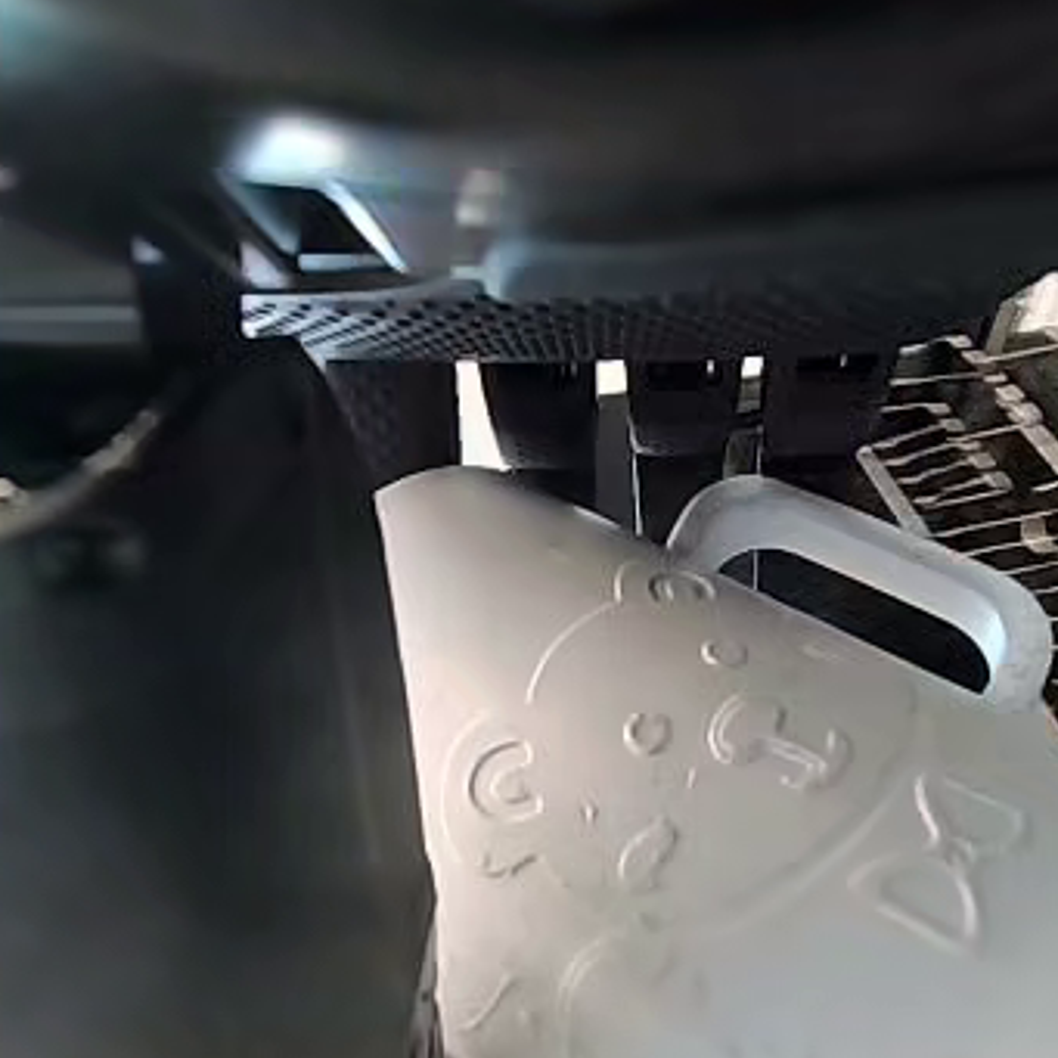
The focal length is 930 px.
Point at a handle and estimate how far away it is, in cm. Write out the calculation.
Position in the image: (746, 513)
Opposite edges: (694, 500), (1050, 661)
Size in pixels = sqrt((1050 - 694)^2 + (661 - 500)^2) = 391 px
Actual size ≈ 5.1 cm
Depth = focal length * actual size / size in pixels = 930 * 5.1 / 391 = 12.1 cm
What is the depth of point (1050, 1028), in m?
0.070
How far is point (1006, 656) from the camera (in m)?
0.121
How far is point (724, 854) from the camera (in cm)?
8.0
